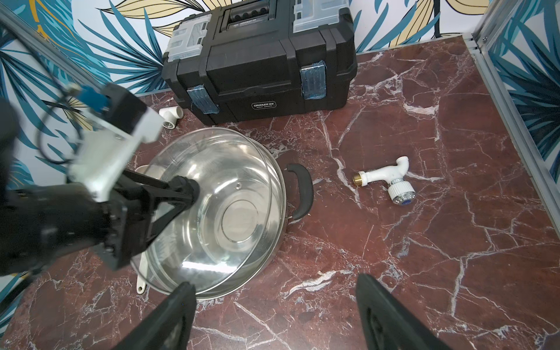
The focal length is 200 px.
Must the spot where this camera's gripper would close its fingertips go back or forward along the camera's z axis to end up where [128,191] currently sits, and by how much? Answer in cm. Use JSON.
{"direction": "forward", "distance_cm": 8.8}

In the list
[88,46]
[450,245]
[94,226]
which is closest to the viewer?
[94,226]

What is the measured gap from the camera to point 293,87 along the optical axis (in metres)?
0.406

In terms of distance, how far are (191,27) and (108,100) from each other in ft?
1.220

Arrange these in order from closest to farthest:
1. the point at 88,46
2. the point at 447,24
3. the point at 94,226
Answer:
the point at 94,226 → the point at 447,24 → the point at 88,46

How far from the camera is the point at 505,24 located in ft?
1.445

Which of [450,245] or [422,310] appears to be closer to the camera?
[422,310]

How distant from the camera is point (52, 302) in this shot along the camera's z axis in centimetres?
47.2

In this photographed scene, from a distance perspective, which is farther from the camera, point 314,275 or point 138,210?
point 314,275

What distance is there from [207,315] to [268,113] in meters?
0.430

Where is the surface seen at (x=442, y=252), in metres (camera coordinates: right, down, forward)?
(0.275, 0.124, 0.323)

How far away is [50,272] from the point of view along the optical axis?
50.9 cm

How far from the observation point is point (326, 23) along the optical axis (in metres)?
0.337

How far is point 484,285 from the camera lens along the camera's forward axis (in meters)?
0.295

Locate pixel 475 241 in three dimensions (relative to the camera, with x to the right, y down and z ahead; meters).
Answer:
(0.325, 0.106, 0.317)

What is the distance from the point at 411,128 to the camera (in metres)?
0.416

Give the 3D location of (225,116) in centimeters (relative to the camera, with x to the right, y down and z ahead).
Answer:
(-13.3, -13.7, 52.2)

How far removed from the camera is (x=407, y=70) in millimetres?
474

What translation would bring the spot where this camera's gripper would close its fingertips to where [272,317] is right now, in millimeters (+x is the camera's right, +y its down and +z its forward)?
(-4, 190, 252)

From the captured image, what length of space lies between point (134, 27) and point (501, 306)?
0.943 m

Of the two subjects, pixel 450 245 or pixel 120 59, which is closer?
pixel 450 245

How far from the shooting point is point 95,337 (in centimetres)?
41.3

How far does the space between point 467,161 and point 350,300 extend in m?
0.321

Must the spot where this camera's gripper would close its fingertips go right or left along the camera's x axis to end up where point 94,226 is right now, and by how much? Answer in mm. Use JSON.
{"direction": "left", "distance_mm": 155}

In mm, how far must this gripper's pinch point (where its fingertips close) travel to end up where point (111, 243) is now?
170

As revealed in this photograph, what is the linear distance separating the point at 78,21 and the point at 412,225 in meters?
0.941

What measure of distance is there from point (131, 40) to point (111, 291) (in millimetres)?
630
